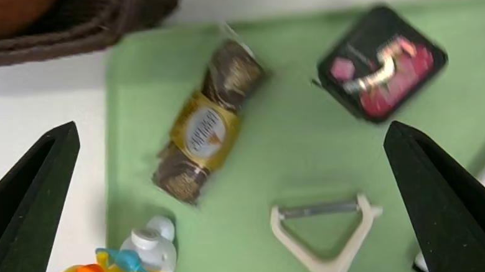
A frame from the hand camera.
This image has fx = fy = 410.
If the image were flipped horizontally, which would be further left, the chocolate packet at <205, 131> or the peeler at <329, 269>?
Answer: The peeler
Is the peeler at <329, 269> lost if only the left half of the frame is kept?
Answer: Yes
